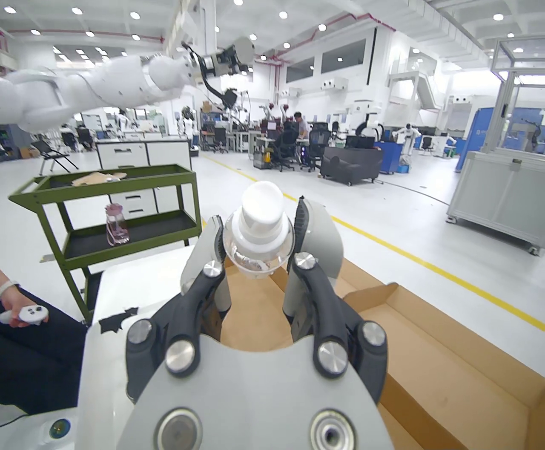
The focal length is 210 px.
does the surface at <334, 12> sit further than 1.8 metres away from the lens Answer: Yes.
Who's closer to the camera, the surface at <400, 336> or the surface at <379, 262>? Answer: Looks like the surface at <400, 336>.
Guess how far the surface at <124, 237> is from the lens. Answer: Its depth is about 1.10 metres.
